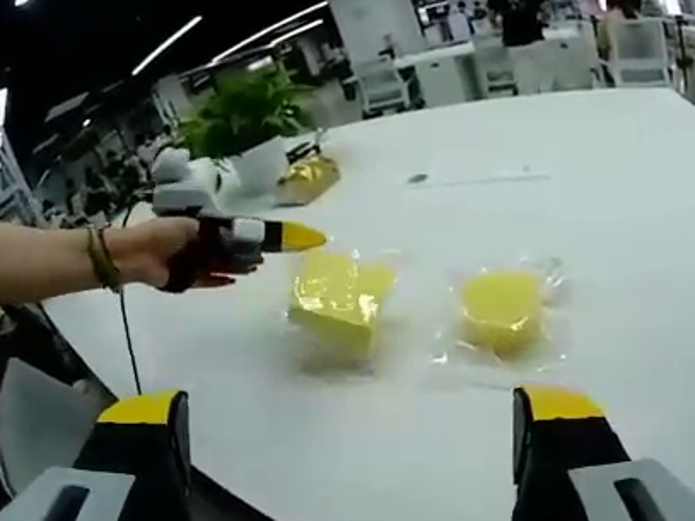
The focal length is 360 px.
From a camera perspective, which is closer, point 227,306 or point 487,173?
point 227,306

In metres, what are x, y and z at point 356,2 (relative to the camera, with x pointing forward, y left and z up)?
(4.434, -0.125, 3.874)

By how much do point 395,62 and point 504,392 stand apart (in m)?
3.42

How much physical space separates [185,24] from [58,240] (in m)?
5.53

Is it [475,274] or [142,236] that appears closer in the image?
[142,236]

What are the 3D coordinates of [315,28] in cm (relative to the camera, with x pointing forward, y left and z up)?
(462.3, 49.9, 349.4)

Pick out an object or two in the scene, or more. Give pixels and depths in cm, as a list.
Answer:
- white desk (654, 207): 35.0 cm
- square block (340, 299): 36.3 cm
- round block (502, 306): 29.5 cm

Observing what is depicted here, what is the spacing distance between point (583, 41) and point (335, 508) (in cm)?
338.0

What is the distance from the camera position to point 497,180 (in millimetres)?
564

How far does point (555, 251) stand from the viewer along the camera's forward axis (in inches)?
14.72

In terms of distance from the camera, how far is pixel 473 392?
0.28 metres

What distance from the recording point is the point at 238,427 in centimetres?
32.8

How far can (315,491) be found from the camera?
9.80 inches

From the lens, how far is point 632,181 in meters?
0.41

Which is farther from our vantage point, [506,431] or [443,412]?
[443,412]

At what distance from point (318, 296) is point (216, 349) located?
0.19 m

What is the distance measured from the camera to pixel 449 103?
9.723 feet

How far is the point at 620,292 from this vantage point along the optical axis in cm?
28.6
